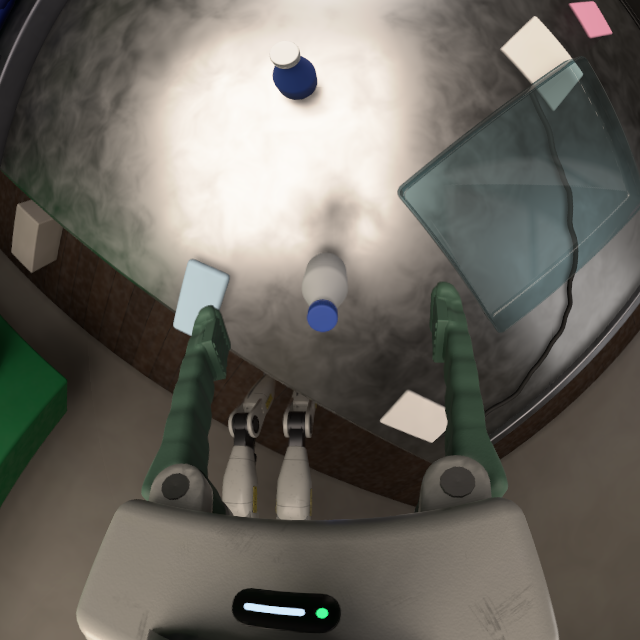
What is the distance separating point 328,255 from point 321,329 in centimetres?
13.0

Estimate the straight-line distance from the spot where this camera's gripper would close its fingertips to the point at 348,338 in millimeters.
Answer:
287

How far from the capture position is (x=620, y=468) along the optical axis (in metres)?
0.99

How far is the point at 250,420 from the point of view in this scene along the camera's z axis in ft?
3.12

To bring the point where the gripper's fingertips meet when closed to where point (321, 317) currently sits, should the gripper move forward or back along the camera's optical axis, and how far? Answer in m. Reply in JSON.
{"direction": "forward", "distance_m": 0.108}

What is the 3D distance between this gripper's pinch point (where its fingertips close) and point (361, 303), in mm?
260

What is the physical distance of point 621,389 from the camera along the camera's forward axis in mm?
1257

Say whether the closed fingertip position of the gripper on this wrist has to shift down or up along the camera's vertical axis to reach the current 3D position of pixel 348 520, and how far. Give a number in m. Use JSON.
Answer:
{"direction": "down", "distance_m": 0.044}

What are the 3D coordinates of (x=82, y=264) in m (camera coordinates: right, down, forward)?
(-1.323, -0.309, 1.258)

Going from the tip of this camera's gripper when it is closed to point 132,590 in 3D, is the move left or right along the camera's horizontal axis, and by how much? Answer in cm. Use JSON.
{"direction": "left", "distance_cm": 4.1}

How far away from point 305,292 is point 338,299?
0.04 meters

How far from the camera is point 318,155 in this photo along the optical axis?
0.33 metres

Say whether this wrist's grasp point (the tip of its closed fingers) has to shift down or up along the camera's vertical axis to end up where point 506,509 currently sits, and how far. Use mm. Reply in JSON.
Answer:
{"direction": "down", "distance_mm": 41}

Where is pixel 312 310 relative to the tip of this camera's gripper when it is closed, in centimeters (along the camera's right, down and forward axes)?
(-1.1, -0.7, 10.5)

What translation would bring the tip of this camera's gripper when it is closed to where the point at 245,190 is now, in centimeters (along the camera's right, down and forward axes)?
(-10.2, -16.9, 18.1)

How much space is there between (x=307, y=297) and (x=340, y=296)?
0.04 m

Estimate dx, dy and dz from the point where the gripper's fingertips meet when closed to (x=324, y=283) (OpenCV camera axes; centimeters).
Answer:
(0.1, -3.7, 14.1)

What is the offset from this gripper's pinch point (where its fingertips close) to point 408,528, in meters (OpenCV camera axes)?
(0.014, 0.042, -0.132)

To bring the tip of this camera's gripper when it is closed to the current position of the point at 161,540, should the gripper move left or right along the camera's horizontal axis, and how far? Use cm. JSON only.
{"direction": "left", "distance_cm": 3.8}

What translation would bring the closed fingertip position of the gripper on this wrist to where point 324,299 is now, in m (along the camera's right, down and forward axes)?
(0.001, -0.018, 0.113)
